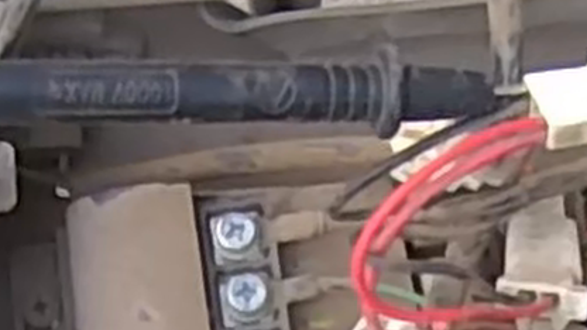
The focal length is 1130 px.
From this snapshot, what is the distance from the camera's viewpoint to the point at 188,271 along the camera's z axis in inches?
9.03

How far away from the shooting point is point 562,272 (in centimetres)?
20.5

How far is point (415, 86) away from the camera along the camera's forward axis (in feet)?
0.578

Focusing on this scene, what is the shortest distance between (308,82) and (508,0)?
0.038 m

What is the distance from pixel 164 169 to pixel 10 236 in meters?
0.040

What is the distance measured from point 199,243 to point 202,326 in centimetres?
1.7

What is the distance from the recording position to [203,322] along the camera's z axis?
227 millimetres

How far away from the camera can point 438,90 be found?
177 mm

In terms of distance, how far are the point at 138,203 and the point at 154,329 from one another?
2.6 cm

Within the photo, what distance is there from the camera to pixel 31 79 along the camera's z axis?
164mm

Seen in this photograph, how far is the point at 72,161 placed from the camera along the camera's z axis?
26.6cm

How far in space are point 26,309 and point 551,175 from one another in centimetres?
12.6

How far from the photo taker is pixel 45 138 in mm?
260

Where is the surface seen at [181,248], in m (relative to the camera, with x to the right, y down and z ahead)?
(-0.023, 0.017, 0.230)

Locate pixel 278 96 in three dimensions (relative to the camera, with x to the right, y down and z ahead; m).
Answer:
(-0.002, -0.010, 0.171)

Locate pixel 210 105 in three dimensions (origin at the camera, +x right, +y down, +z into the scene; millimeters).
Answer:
(-12, -9, 169)

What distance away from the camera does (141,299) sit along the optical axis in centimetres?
22.6
